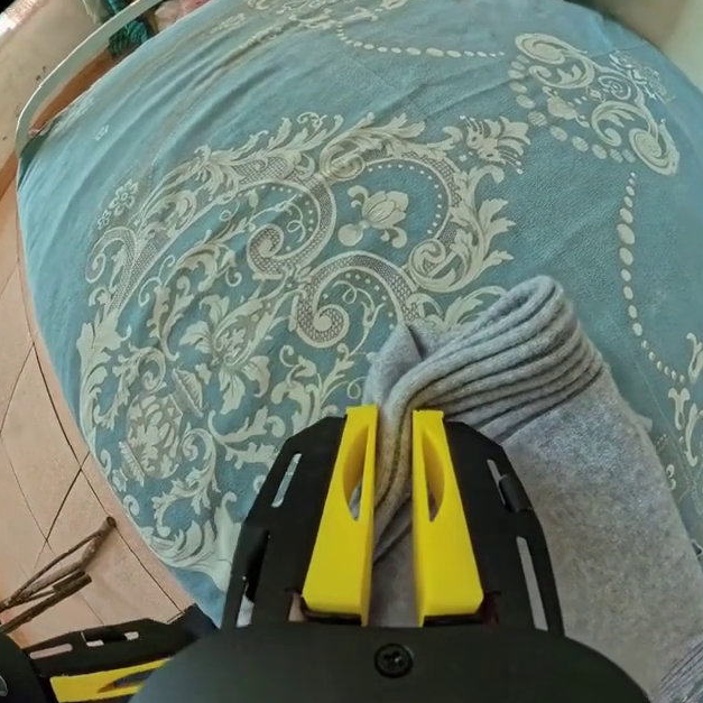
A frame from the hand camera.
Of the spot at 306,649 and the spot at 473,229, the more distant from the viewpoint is the spot at 473,229.
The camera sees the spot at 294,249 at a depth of 0.25 m.
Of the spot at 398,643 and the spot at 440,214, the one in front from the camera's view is the spot at 398,643.
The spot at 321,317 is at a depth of 0.24 m.
